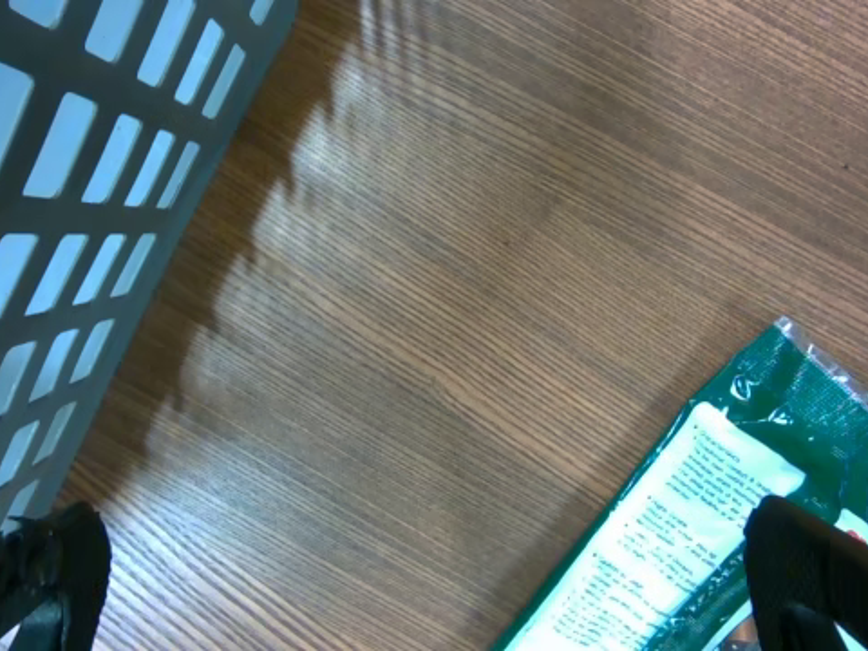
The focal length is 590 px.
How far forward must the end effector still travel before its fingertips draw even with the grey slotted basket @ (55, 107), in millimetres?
Roughly 78 millimetres.
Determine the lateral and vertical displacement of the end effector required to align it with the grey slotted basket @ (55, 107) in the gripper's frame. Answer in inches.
Left by 3.6 inches, then up by 2.3 inches.
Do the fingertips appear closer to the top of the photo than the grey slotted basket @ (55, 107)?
No.
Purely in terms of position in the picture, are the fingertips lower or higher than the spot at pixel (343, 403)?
Lower.
